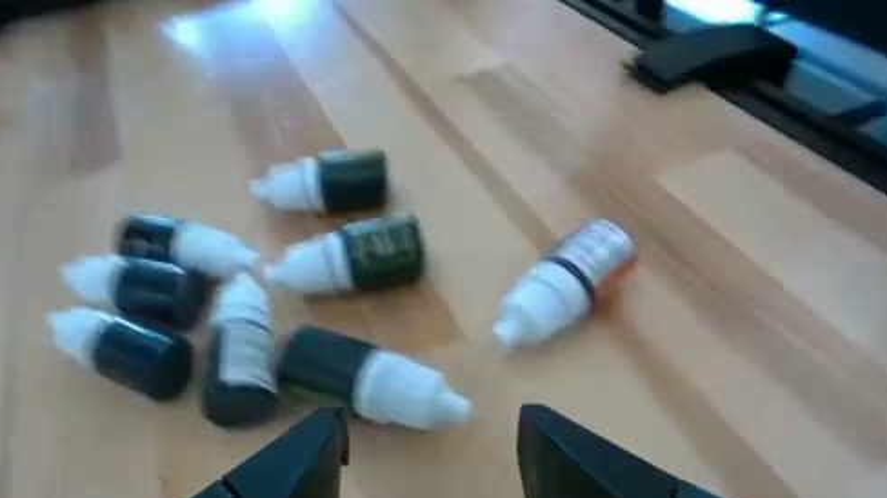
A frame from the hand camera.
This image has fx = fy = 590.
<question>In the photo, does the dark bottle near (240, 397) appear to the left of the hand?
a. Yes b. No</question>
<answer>a. Yes</answer>
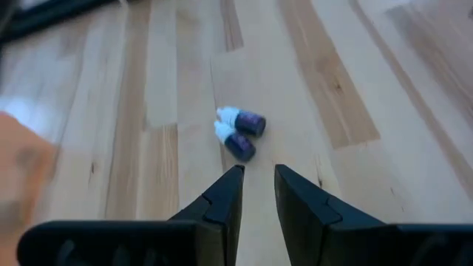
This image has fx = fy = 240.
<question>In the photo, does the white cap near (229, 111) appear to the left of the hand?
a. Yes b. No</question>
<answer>a. Yes</answer>
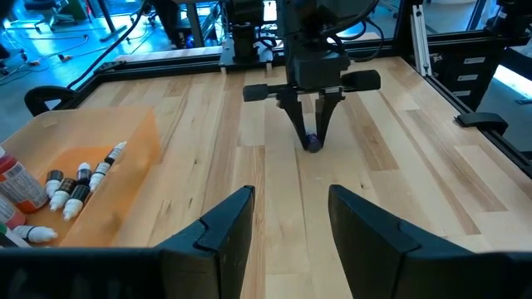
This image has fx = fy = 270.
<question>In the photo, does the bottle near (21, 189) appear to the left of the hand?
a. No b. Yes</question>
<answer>b. Yes</answer>
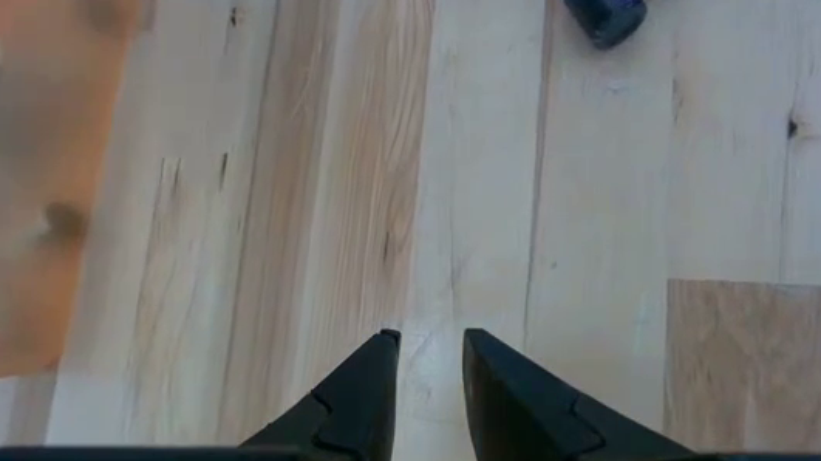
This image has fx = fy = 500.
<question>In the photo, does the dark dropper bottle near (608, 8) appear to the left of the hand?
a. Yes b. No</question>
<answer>b. No</answer>
